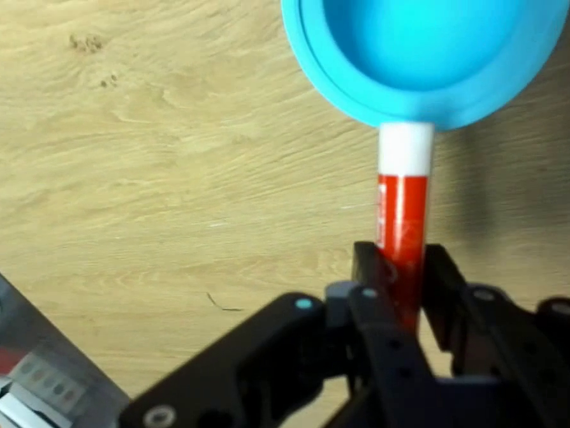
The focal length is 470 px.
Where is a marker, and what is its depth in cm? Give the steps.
Position in the image: (405, 138)
Edge pixels: (377, 224), (425, 228)
Apparent span = √((425 - 377)² + (228 - 224)²) = 48 px
Physical span ≈ 1.6 cm
Distance = focal length · physical span / apparent span = 470 · 1.6 / 48 = 15.7 cm
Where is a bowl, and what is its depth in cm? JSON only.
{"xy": [428, 61], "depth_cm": 20.6}
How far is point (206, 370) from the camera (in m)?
0.095
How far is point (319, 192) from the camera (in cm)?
32.0
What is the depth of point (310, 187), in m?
0.320
